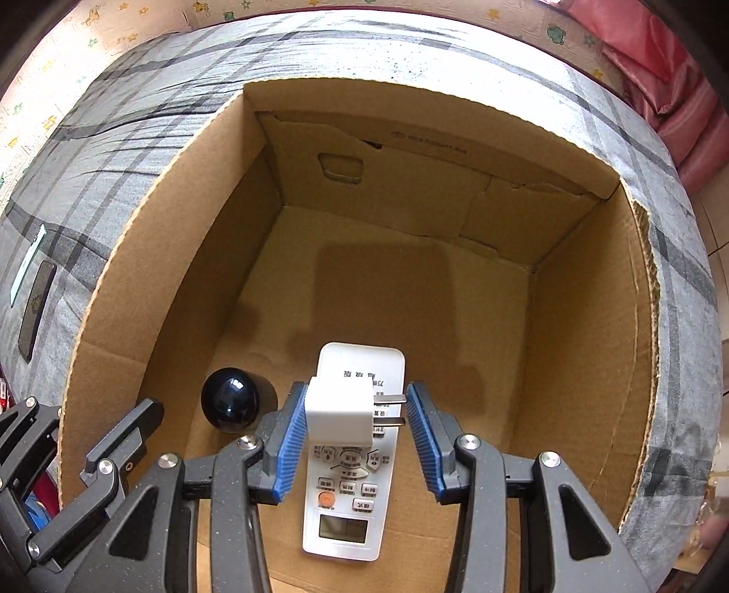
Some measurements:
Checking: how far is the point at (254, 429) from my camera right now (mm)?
Roughly 143 millimetres

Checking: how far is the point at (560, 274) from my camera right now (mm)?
Roughly 146 millimetres

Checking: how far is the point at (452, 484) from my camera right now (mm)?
Roughly 66 millimetres

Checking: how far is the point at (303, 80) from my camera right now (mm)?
Roughly 103 millimetres

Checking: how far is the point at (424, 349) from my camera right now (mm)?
Roughly 175 millimetres

